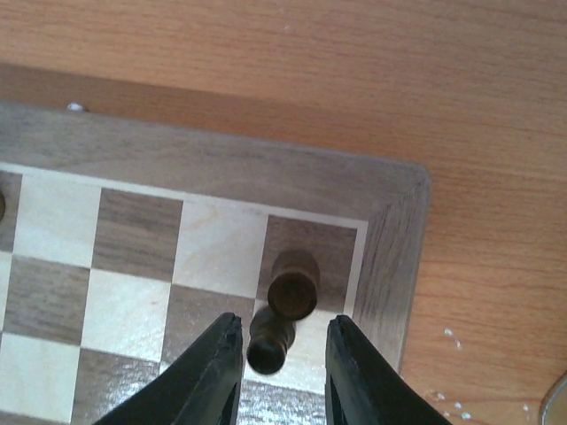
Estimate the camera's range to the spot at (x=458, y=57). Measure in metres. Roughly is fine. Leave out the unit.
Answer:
0.14
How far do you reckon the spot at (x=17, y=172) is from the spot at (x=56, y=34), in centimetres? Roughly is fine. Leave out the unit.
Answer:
7
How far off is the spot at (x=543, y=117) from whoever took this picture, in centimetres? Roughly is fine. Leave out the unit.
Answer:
14
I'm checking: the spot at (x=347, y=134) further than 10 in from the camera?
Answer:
Nope.
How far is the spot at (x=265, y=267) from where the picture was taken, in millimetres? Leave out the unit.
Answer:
121
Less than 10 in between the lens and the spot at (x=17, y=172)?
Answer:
Yep.
